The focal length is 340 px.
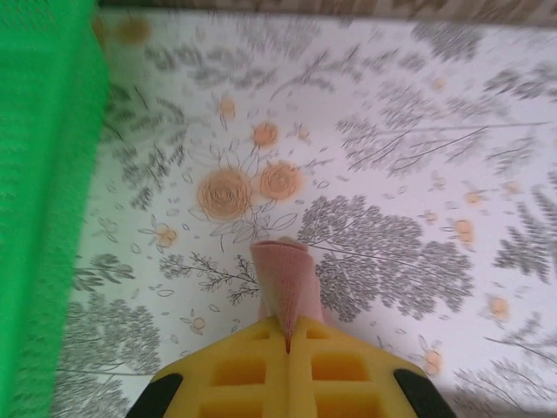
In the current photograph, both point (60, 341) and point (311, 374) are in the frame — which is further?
point (60, 341)

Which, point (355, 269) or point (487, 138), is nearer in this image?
point (355, 269)

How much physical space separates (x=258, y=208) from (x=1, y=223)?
0.18 meters

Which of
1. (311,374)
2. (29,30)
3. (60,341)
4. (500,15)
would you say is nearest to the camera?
(311,374)

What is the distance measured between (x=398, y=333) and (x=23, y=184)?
0.23 m

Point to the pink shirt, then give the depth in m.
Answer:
(285, 283), 0.089 m

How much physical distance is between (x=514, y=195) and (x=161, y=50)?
0.988 ft

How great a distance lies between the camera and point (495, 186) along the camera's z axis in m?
0.26

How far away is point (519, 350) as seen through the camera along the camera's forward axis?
234 mm

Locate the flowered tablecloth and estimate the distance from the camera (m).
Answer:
(392,174), 0.258 m

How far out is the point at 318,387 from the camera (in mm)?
61

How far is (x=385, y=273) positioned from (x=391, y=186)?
64mm

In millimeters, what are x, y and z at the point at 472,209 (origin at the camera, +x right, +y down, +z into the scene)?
(144, 0, 254)

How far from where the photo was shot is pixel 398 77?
0.27 metres

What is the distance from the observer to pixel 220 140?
10.26 inches

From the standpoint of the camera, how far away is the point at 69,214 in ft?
0.72

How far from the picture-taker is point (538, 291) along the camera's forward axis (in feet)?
0.80

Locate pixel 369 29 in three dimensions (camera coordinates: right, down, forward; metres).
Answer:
(0.074, -0.151, 0.282)

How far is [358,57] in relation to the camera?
0.28 meters
